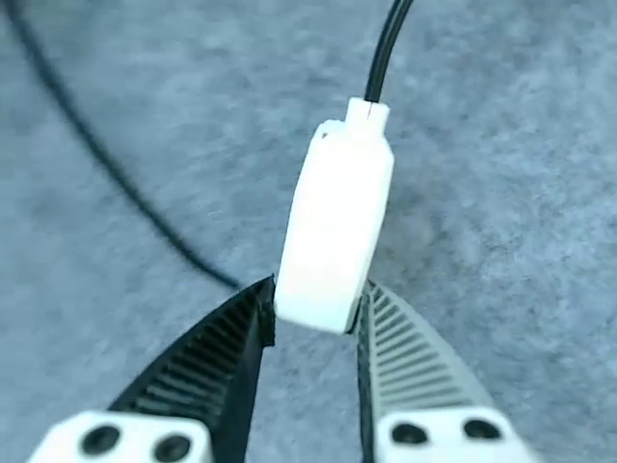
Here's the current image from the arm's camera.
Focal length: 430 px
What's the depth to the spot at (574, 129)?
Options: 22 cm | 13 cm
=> 13 cm
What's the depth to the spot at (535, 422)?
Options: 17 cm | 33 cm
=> 17 cm
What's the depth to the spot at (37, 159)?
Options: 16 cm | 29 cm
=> 16 cm
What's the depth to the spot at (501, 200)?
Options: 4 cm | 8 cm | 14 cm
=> 14 cm
